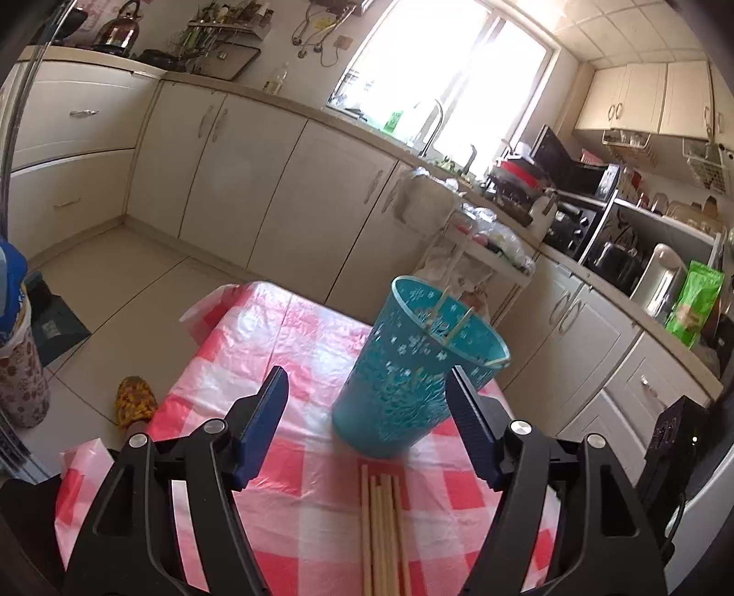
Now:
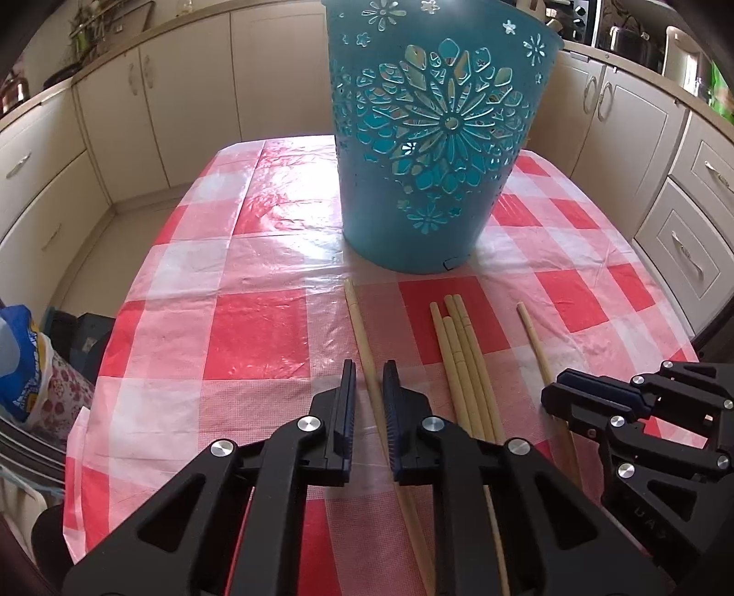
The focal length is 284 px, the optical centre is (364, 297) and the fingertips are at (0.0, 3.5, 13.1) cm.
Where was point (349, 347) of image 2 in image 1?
[324, 487]
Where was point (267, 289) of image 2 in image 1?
[282, 437]
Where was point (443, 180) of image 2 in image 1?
[404, 424]
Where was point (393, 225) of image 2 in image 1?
[366, 429]
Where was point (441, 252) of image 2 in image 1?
[387, 450]
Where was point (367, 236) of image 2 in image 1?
[348, 426]
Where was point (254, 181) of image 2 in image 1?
[279, 338]
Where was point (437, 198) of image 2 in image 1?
[398, 429]
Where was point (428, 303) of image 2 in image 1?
[370, 475]
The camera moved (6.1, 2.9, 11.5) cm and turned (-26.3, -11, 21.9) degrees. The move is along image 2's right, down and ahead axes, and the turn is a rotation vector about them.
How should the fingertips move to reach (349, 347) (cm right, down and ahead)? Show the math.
In image 1: (324, 487)
Lens distortion: too large to triangulate
Estimated depth ≈ 14.1 cm
Right of the camera = (x − centre x) × depth / focal length = (349 − 364) × 14.1 / 284 = -0.7 cm
Down from the camera = (y − centre y) × depth / focal length = (347 − 297) × 14.1 / 284 = 2.5 cm
Offset = (right, down, depth) − fingertips = (-0.7, 2.5, 14.1) − (0.0, 3.5, 13.1) = (-0.7, -1.0, 1.0) cm
Between the fingers? maybe
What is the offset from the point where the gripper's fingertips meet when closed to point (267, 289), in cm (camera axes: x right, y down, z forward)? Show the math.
In image 1: (282, 437)
Lens distortion: large, but it mostly cancels out here
Without the rotation = (282, 437) rotated by (26.3, 11, -21.9) degrees = (371, 305)
Parallax in x = 371 − 267 = 104 px
Pixels from centre = 371 − 364 = 7 px
Depth = (focal length × move right − pixels from centre × move ahead) / parallax = (284 × 6.1 − 7 × 11.5) / 104 = (1732.4 − 80.5) / 104 = 1651.9 / 104 = 15.9 cm
Right of the camera ≈ -5.7 cm
Down from the camera ≈ -0.5 cm
Offset = (right, down, depth) − fingertips = (-5.7, -0.5, 15.9) − (0.0, 3.5, 13.1) = (-5.7, -4.0, 2.8) cm
Between the fingers? no
